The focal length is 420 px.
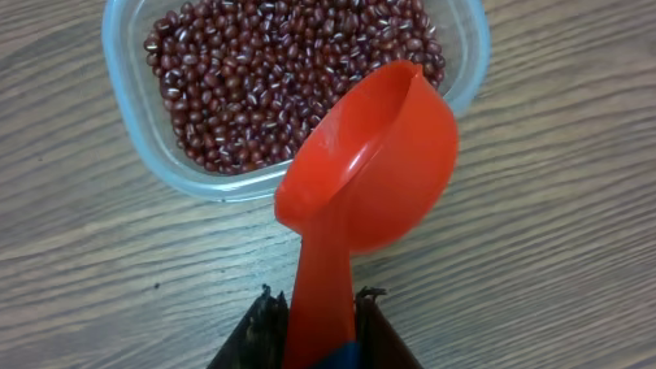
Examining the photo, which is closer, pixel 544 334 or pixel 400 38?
pixel 400 38

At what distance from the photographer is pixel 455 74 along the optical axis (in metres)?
0.187

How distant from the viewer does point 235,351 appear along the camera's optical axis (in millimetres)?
68

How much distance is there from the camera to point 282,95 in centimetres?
21.3

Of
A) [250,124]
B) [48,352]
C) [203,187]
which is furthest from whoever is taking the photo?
[48,352]

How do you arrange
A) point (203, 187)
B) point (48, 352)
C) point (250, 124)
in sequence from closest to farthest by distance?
point (203, 187) < point (250, 124) < point (48, 352)

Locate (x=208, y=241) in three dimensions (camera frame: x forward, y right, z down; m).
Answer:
(0.241, -0.068, 0.032)

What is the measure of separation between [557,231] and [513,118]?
0.070 m

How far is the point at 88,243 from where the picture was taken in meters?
0.241

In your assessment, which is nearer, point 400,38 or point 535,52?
point 400,38

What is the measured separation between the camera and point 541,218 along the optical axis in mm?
243

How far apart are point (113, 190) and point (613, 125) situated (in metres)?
0.295

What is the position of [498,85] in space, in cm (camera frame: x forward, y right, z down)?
(24.8, 10.1, -5.9)

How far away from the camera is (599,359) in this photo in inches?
9.40

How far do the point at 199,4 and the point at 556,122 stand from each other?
20.9cm

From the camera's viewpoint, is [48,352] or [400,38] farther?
[48,352]

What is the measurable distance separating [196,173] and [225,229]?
73 millimetres

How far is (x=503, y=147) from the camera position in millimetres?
246

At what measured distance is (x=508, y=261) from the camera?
0.793 ft

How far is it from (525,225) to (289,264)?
13.7cm

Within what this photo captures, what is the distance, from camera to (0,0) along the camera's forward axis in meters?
0.250

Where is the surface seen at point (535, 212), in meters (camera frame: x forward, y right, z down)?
(0.243, 0.119, 0.016)

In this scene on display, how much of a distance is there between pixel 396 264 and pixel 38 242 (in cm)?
20.5
